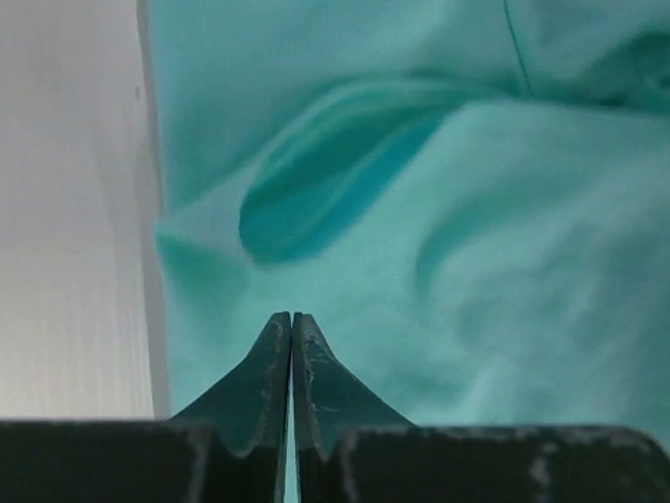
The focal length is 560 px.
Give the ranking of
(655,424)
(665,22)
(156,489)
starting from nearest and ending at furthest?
(156,489), (665,22), (655,424)

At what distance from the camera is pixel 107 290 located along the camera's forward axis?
6.82 inches

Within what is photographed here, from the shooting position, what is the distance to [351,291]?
0.194m

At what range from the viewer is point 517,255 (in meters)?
0.204

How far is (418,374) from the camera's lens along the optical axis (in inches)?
8.28

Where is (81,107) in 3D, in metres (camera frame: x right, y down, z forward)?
(-0.074, -0.042, 0.156)

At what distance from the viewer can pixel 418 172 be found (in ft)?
0.609

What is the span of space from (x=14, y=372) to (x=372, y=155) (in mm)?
138

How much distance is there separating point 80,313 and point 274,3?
4.53 inches

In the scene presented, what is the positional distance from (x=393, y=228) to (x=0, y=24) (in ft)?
0.433

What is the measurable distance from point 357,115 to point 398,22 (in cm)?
3.2

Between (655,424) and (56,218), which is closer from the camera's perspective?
(56,218)

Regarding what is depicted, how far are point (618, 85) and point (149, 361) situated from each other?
19.3 centimetres

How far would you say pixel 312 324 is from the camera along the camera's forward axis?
13.2cm

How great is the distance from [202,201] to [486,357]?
4.80 inches

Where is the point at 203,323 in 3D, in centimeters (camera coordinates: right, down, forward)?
(-4.5, 2.4, 18.5)

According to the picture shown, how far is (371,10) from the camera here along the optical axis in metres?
0.176

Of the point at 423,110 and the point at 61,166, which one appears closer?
the point at 61,166

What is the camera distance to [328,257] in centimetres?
18.9

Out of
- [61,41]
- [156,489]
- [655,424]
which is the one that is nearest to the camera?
[156,489]

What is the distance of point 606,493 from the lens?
32mm

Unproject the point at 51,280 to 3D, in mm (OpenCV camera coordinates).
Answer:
(-89, 9, 167)

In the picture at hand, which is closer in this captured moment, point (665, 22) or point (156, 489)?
point (156, 489)
